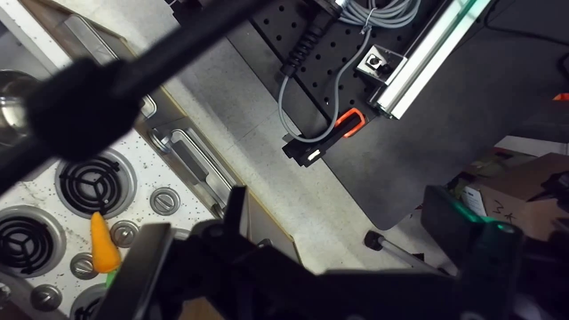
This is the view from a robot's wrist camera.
What's the distance to point (301,255) from the camera position in centimetres? Just the number. 128.2
Tell me the distance from the viewpoint to point (493,42). Give it in centimetres. Just the number. 46.3
What is the depth value of point (61,230) in centimetres? Just the number. 58.2
Guess how far point (394,122) is from the lens. Give it in centimetres. Just the number. 47.6
Does point (85,282) fall at a range of less than 30 cm from the camera? no
Report the depth value at point (398,250). Give it in centimetres. Just the number. 125.8
Please determine how far apart point (394,122) and point (85,282) are. Give it in centimetres. Just the number. 61.1
